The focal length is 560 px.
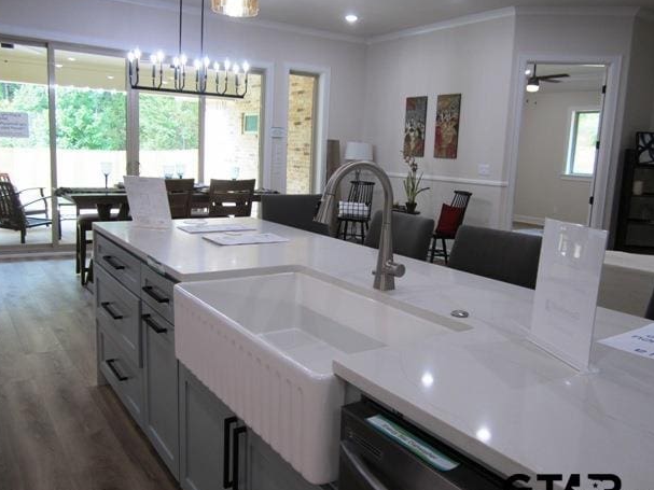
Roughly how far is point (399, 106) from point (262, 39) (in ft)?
6.29

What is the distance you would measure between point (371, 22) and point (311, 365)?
5.88 metres

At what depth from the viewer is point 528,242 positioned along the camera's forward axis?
2.08 metres

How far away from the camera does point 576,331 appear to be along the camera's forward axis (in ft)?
3.62

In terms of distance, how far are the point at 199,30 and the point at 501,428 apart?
6480 mm

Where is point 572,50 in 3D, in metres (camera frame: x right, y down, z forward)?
(2.51, -2.00, 5.71)

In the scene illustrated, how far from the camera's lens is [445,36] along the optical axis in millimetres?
6591

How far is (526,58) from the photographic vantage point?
19.1ft

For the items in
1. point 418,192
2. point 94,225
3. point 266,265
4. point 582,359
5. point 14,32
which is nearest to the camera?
point 582,359

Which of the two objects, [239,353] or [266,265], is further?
[266,265]

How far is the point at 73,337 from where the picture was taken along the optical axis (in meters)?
3.63

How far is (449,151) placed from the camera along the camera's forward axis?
6.60 m

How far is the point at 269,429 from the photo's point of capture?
1211 millimetres

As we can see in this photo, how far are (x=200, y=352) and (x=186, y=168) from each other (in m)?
5.63

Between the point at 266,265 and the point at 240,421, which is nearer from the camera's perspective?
the point at 240,421

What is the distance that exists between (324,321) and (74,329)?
8.29 feet

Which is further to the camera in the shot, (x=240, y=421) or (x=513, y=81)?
(x=513, y=81)

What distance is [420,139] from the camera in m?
6.96

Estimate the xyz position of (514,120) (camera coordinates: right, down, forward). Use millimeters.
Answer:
(2003, -1335, 5962)

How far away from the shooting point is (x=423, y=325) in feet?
4.98

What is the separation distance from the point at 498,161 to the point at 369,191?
1.95 metres

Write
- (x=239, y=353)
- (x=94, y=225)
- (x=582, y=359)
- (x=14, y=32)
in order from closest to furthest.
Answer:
1. (x=582, y=359)
2. (x=239, y=353)
3. (x=94, y=225)
4. (x=14, y=32)

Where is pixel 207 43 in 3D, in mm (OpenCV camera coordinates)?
(-1395, -2350, 6530)
